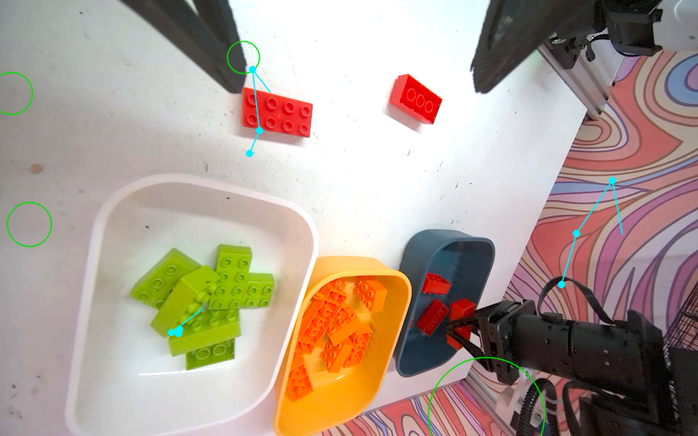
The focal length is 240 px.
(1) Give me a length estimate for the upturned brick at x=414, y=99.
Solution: 67 mm.
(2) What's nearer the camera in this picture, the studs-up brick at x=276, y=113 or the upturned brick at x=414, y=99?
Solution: The studs-up brick.
